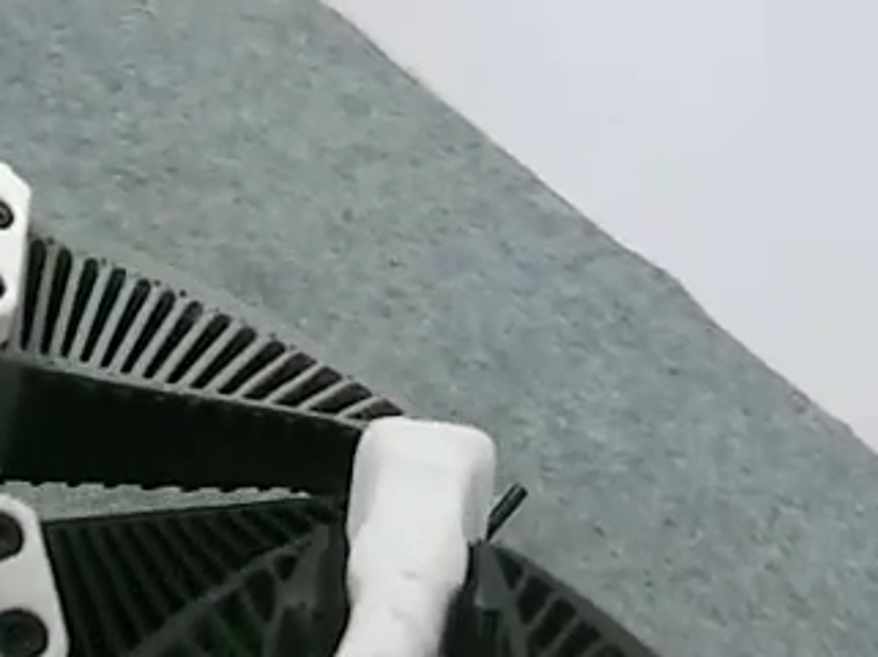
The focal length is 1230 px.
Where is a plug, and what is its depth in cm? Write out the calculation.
Location: (406, 562)
Edge pixels: (348, 569), (462, 586)
Size in pixels = sqrt((462 - 348)^2 + (586 - 569)^2) = 115 px
Actual size: about 1.1 cm
Depth = focal length * actual size / size in pixels = 1230 * 1.1 / 115 = 11.8 cm
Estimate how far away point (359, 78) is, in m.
0.655
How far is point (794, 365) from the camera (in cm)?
55.6
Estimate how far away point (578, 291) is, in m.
0.560
